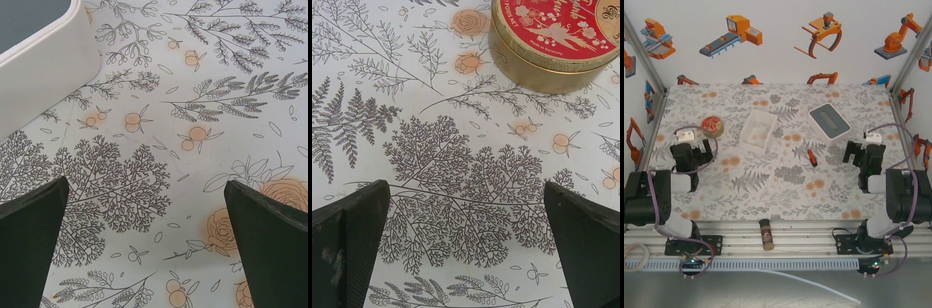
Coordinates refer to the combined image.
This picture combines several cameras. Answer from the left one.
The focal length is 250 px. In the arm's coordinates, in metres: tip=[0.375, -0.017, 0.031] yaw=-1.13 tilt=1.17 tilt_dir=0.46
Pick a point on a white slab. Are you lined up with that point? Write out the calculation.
White slab: pixel (13, 64)
Spot straight below the gripper: (146, 190)
Offset right in the image ≈ -0.069 m
Offset up in the image ≈ 0.058 m
Image right, in the arm's axes = (cos(yaw), sin(yaw)) = (cos(-1.13), sin(-1.13)) = (0.427, -0.904)
Image up, in the arm's axes = (-sin(yaw), cos(yaw)) = (0.904, 0.427)
Move = offset right · image right + offset up · image up = -0.069 · (0.427, -0.904) + 0.058 · (0.904, 0.427) = (0.023, 0.087) m
Goal = tip + move = (0.375, -0.017) + (0.023, 0.087) = (0.398, 0.070) m
Distance to move = √(0.023² + 0.087²) = 0.090 m
Lined up (within 0.02 m)? 0.090 ≥ 0.02, so no
